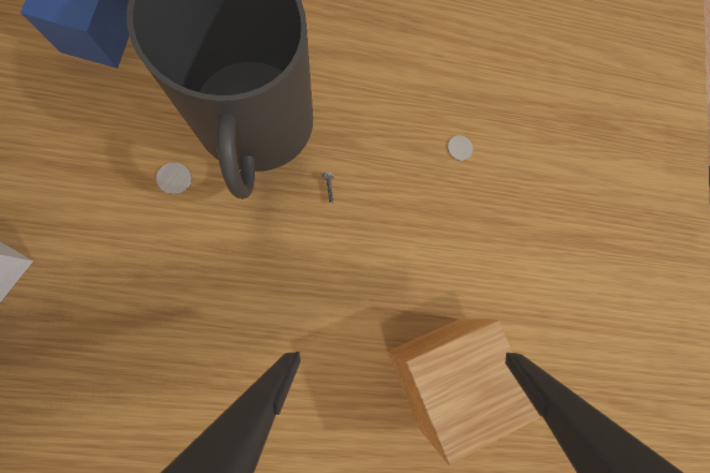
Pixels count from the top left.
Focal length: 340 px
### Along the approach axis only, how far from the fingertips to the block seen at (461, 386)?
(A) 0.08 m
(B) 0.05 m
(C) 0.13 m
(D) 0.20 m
B

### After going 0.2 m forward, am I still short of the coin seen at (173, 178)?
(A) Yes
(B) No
B

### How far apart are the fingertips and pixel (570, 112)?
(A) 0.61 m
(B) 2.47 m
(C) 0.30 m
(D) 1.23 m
C

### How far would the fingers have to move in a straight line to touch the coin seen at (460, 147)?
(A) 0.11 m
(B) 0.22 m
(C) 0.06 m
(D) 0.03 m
B

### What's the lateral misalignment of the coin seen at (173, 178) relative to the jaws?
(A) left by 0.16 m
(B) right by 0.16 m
A

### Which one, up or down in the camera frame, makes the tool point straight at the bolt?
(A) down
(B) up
B

